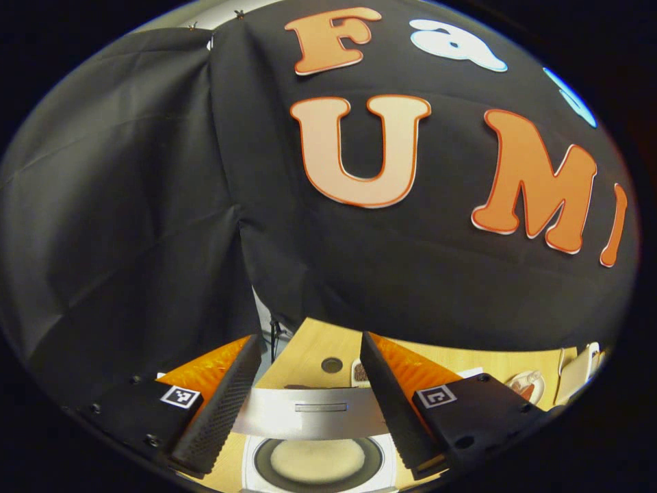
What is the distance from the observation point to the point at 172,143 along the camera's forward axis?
434 mm

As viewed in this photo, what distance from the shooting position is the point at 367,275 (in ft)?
2.00

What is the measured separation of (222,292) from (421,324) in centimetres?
70.4

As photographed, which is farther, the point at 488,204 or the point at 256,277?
the point at 256,277

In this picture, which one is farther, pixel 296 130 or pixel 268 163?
pixel 268 163

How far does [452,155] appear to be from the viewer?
351mm

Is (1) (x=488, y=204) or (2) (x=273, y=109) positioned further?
(2) (x=273, y=109)

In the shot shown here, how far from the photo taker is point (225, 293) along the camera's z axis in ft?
2.46

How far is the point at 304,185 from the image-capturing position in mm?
570

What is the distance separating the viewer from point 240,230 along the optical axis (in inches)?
29.41

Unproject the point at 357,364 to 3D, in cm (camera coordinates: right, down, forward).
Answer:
(7.9, 33.3, 47.2)

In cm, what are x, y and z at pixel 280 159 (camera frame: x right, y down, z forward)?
(-12.8, -27.4, 55.4)

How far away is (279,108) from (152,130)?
35.5cm

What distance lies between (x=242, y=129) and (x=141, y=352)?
81.3 centimetres

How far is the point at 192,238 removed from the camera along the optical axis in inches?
22.59

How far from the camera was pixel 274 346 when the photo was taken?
109.3 cm

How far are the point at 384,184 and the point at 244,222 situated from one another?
1.662 feet
